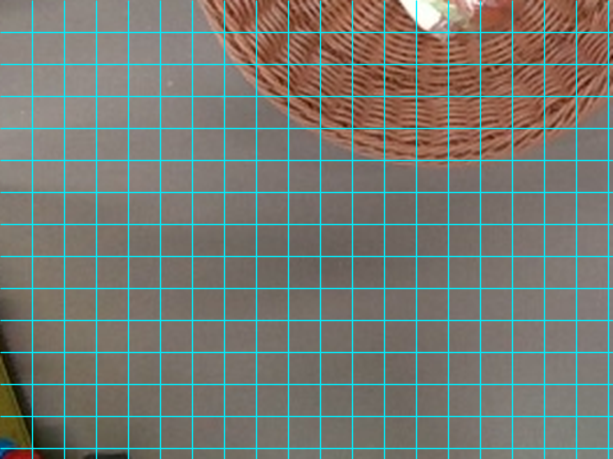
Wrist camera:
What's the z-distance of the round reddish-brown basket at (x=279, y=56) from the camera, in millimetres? 566 mm
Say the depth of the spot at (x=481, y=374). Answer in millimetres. 680 mm
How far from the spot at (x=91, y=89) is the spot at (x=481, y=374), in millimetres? 346 mm
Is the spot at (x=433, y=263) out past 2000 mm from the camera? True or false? false
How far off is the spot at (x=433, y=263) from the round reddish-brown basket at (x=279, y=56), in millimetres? 189 mm
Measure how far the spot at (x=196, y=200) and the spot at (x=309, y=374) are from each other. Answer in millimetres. 160 mm
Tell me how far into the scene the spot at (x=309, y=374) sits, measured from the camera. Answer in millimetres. 703 mm
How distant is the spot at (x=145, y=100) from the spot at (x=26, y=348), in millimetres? 225 mm
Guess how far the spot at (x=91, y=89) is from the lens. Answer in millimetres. 637 mm
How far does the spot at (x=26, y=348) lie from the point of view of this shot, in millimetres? 732 mm
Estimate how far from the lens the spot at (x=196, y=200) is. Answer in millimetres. 659 mm
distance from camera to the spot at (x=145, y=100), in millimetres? 634 mm
